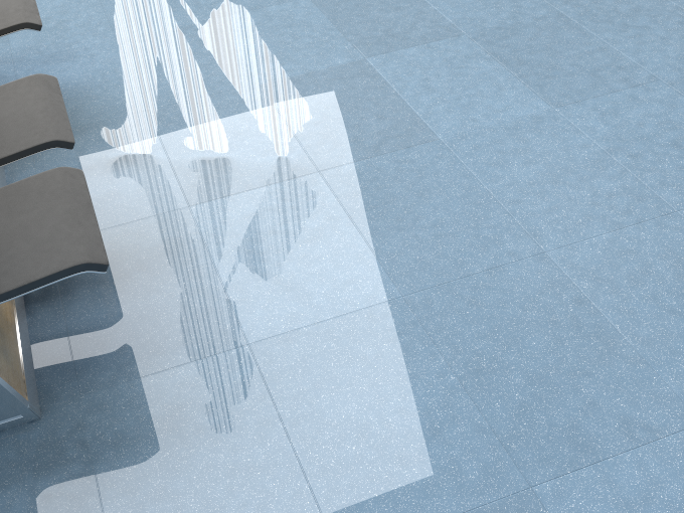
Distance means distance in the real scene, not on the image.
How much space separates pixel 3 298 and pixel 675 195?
2.16 m

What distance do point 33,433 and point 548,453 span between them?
4.42 feet

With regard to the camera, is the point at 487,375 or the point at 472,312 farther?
the point at 472,312

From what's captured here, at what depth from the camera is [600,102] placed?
353 centimetres

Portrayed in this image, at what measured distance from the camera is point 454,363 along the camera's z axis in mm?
2511

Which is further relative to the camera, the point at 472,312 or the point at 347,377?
the point at 472,312

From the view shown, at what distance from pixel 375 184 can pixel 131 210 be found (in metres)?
0.88

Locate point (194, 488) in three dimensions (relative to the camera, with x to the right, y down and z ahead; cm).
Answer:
(-37, 57, 223)

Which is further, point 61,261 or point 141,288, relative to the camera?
point 141,288

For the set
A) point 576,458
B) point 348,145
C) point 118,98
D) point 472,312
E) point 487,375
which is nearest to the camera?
point 576,458

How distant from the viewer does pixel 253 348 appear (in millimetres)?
2593

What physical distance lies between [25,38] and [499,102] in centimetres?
234

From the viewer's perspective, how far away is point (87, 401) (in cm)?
247

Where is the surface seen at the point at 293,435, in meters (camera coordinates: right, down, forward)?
(-0.13, 0.46, 2.35)

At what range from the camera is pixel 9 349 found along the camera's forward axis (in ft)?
8.17

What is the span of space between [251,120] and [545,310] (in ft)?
4.94

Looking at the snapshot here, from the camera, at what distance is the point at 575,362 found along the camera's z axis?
98.1 inches

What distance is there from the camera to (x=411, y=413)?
2.38 m

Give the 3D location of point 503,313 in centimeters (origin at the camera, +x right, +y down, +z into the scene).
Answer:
(47, 17, 265)

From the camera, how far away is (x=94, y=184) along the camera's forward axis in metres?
3.28

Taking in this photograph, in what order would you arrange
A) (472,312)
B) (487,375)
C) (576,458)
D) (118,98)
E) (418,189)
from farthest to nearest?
(118,98) → (418,189) → (472,312) → (487,375) → (576,458)

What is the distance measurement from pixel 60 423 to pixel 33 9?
195cm

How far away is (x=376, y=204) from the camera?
10.1ft
